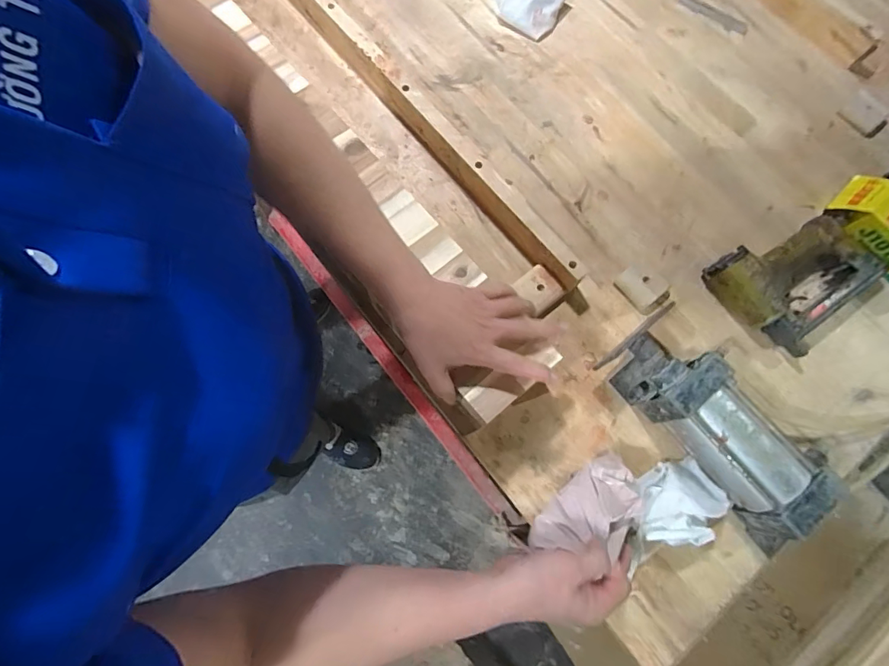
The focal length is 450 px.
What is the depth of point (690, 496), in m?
0.442
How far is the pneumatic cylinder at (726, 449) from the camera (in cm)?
47.5
